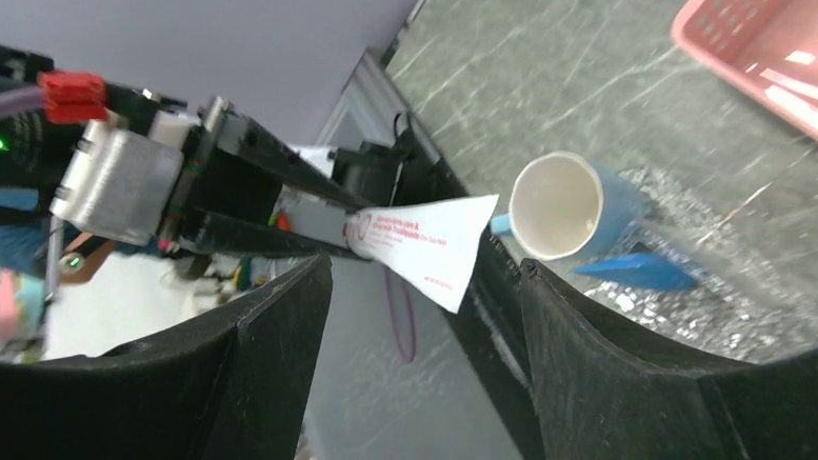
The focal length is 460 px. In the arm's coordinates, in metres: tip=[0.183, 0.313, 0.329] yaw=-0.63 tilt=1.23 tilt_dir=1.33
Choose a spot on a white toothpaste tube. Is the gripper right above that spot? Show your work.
White toothpaste tube: pixel (418, 238)
Spot straight below the gripper: (713, 278)
Error right in the picture ≈ -0.055 m
Error up in the picture ≈ 0.017 m
Picture right, in the arm's axes = (cos(yaw), sin(yaw)) = (cos(-0.63), sin(-0.63)) = (0.808, -0.589)
Picture up, in the arm's axes = (-sin(yaw), cos(yaw)) = (0.589, 0.808)
Move = error right * picture right + error up * picture up = -0.055 * (0.808, -0.589) + 0.017 * (0.589, 0.808) = (-0.034, 0.046) m
New position = tip + move = (0.183, 0.313) + (-0.034, 0.046) = (0.149, 0.359) m
Length of the move = sqrt((-0.034)^2 + 0.046^2) = 0.057 m
Lined up (within 0.02 m)? 0.057 >= 0.02, so no
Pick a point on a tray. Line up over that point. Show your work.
Tray: pixel (778, 20)
Spot straight below the gripper: (713, 278)
Error right in the picture ≈ 0.059 m
Error up in the picture ≈ 0.200 m
Picture right, in the arm's axes = (cos(yaw), sin(yaw)) = (cos(-0.63), sin(-0.63)) = (0.808, -0.589)
Picture up, in the arm's axes = (-sin(yaw), cos(yaw)) = (0.589, 0.808)
Move = error right * picture right + error up * picture up = 0.059 * (0.808, -0.589) + 0.200 * (0.589, 0.808) = (0.165, 0.127) m
New position = tip + move = (0.183, 0.313) + (0.165, 0.127) = (0.348, 0.440) m
Length of the move = sqrt(0.165^2 + 0.127^2) = 0.208 m
Lined up before the move (within 0.02 m)? 0.208 >= 0.02, so no
